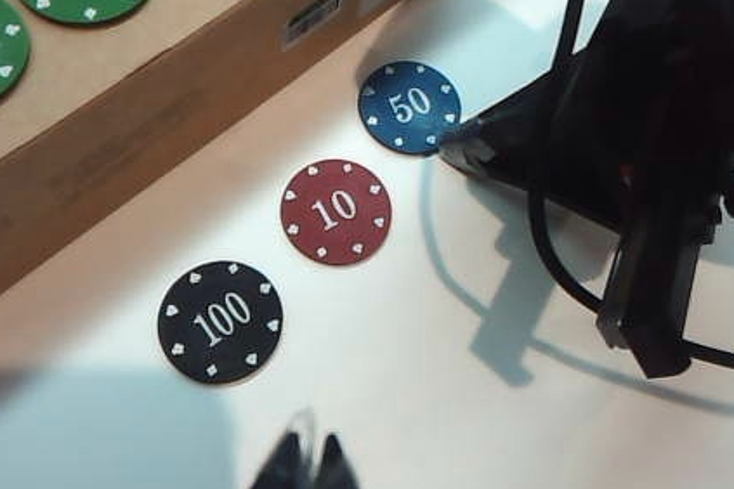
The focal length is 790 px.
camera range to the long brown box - 20.5cm
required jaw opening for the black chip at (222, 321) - 3.8cm
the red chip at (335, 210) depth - 27.0cm
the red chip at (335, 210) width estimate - 3.8cm
